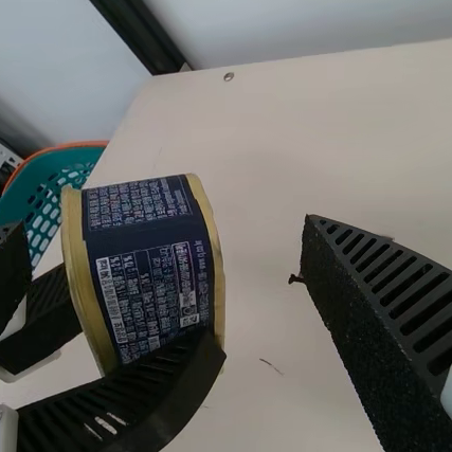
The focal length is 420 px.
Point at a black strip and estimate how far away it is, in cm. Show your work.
Location: (122, 6)
Opposite edges: (118, 32), (148, 7)
Size in the image = √((148 − 118)² + (32 − 7)²) = 39 px
Actual size ≈ 5.3 cm
Depth = focal length × actual size ÷ size in the image = 420 × 5.3 ÷ 39 = 57.1 cm
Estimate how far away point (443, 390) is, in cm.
6.2
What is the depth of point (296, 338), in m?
0.312
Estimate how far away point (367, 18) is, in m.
0.422
